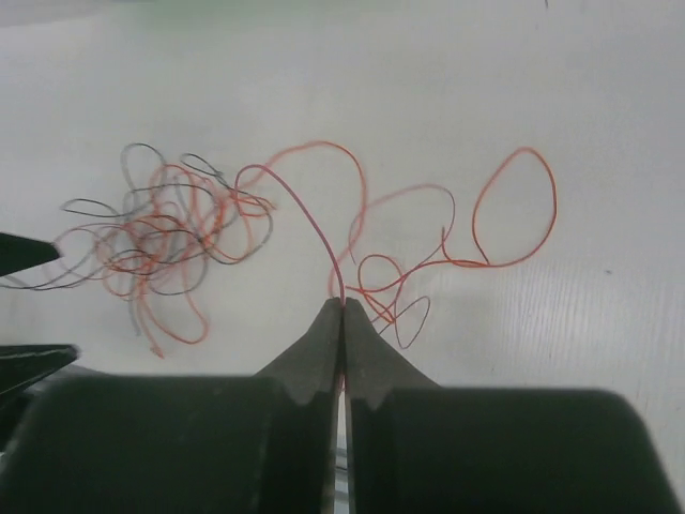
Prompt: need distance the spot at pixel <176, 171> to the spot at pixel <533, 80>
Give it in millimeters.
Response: Somewhere around 379 millimeters.

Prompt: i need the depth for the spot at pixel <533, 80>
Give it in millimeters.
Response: It's roughly 364 millimeters from the lens.

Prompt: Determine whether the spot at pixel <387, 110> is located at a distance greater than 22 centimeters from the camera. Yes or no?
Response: Yes

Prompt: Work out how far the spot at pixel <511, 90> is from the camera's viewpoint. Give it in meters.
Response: Looks like 0.369 meters.

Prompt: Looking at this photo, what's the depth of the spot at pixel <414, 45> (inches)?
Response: 15.8 inches, roughly.

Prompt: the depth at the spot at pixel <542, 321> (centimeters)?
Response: It's 34.5 centimeters away.

